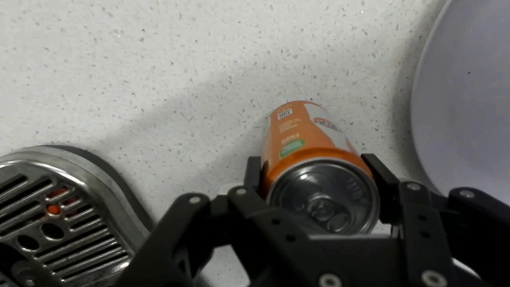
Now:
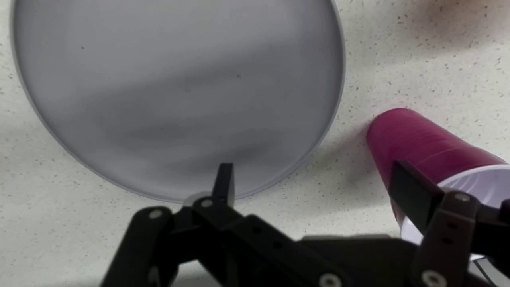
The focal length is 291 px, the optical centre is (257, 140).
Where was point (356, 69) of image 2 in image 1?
out of view
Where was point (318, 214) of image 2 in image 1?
out of view
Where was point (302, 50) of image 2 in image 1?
out of view
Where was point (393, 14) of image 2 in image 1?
out of view
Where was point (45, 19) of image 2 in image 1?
[441, 52]
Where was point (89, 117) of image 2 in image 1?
[459, 150]
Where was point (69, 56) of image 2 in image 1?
[452, 87]
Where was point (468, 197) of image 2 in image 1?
on the gripper
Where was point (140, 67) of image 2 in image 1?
out of view
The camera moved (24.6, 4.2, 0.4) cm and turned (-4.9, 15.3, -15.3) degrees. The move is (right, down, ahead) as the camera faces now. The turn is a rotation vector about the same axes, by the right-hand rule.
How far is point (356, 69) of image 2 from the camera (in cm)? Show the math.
In image 1: out of view, so can't triangulate
Estimated depth ≈ 26.0 cm
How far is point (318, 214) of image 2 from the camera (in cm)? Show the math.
In image 1: out of view, so can't triangulate
Estimated depth ≈ 35.4 cm
